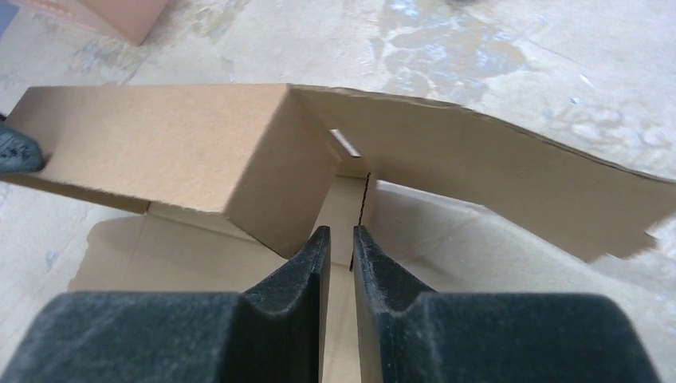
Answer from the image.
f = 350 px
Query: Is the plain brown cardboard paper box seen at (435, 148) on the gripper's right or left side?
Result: Right
